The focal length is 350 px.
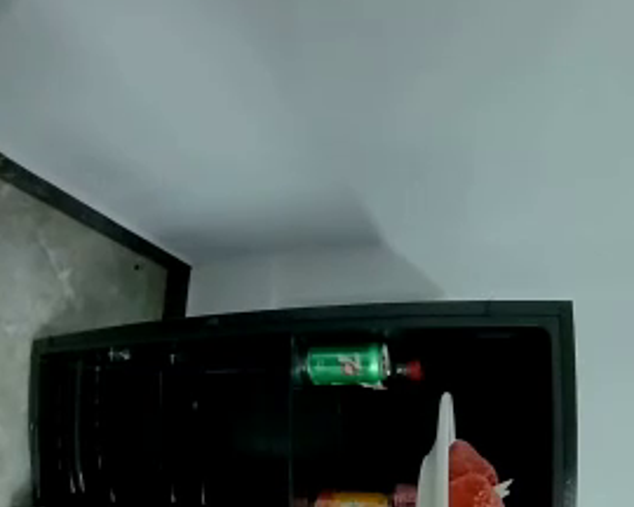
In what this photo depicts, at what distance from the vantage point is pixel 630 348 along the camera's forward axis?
61.4cm

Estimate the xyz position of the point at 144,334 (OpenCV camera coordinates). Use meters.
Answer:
(-0.288, 0.117, 0.584)

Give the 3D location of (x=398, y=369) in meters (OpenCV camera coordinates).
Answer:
(0.123, 0.180, 0.530)

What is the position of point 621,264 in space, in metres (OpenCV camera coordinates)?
(0.747, -0.029, 0.702)

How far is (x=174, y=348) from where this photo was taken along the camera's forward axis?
580 mm

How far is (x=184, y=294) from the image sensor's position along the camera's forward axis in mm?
1138

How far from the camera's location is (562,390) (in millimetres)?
316

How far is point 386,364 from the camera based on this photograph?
1.595ft

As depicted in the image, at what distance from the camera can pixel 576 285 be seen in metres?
0.724

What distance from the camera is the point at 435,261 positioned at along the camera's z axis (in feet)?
2.820

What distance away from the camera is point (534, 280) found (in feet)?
2.500

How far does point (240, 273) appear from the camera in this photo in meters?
1.071
